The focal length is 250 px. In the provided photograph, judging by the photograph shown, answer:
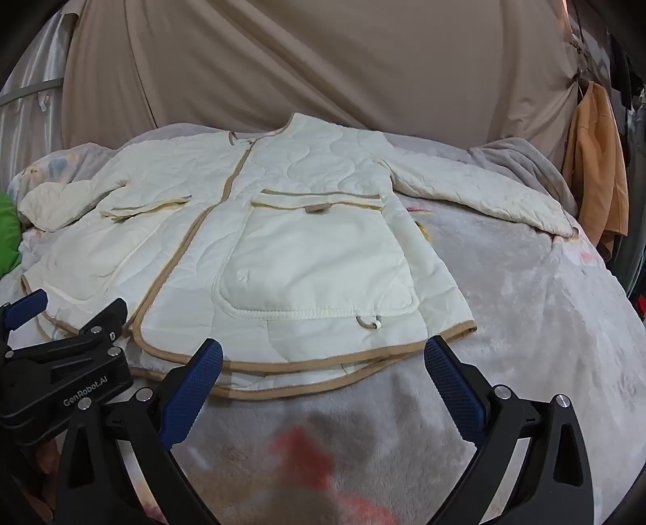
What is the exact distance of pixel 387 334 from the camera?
15.8 cm

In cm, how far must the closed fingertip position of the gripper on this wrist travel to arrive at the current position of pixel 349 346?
2.6

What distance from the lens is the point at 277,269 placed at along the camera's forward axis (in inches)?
7.32

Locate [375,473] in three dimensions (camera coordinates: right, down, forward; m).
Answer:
(0.028, 0.111, 0.102)

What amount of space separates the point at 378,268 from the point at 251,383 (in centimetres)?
13.2

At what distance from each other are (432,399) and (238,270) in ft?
0.551

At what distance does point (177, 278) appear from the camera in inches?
7.02

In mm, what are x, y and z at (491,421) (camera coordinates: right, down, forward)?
(54, 48, 56)

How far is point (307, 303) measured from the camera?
0.550ft

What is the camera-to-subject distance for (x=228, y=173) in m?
0.356

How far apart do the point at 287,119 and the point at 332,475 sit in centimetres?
68.5

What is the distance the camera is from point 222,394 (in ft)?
0.400

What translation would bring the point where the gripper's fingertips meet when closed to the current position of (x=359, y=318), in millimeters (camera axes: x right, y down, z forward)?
(22, -6, 36)

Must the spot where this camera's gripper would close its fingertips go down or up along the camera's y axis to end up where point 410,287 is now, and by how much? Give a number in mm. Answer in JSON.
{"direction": "up", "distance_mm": 25}

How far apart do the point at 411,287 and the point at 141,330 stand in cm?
20.8

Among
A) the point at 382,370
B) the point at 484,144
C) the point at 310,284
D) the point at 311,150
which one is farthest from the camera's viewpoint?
the point at 484,144

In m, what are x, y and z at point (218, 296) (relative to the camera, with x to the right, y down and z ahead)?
(-0.078, 0.017, 0.169)

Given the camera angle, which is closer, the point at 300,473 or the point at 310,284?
the point at 300,473

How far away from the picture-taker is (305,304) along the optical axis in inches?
6.58

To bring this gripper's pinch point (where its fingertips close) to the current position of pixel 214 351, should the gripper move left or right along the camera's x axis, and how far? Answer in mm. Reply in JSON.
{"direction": "left", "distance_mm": 51}

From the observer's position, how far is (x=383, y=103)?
0.513 metres

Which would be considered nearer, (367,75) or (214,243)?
(214,243)

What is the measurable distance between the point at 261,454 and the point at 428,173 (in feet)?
1.532

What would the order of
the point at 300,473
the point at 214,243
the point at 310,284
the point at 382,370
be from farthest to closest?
the point at 214,243 → the point at 310,284 → the point at 382,370 → the point at 300,473

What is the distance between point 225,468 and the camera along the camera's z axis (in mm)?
99

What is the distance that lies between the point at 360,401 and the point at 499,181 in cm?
52.8

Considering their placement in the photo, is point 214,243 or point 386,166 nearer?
point 214,243
